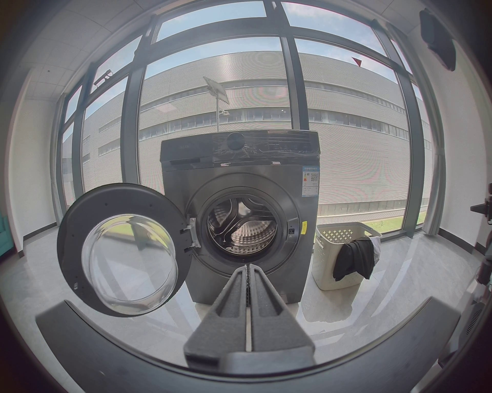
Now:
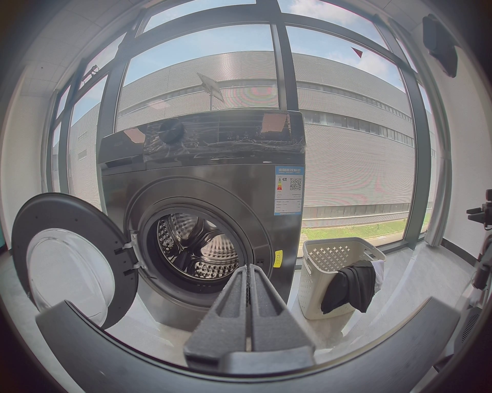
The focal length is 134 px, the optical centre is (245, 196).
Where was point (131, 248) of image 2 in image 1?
[189, 229]
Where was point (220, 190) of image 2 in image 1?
[269, 181]
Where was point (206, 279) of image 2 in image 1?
[245, 253]
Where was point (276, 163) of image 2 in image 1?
[303, 164]
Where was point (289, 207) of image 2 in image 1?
[310, 192]
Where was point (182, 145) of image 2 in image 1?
[244, 151]
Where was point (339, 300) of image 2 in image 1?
[347, 267]
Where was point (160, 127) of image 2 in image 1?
[226, 138]
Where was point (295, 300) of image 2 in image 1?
[310, 276]
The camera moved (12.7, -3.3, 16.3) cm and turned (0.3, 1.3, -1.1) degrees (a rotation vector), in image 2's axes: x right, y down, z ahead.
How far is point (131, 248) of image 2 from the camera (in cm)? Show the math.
Same point in image 1: (189, 229)
Lens distortion: too large to triangulate
Depth ≈ 31.6 cm
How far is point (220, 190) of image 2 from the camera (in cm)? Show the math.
Same point in image 1: (269, 181)
Lens distortion: small
Corrected for the turn = (269, 181) rotated by (-0.3, -1.3, 1.1) degrees = (266, 182)
Parallax in x = 266 - 220 = 46 px
Pixels from centre = 266 - 245 = 21 px
Depth = (focal length × move right - pixels from centre × move ahead) / parallax = (134 × 12.7 - 21 × 16.3) / 46 = (1701.8 - 342.3) / 46 = 1359.5 / 46 = 29.6 cm
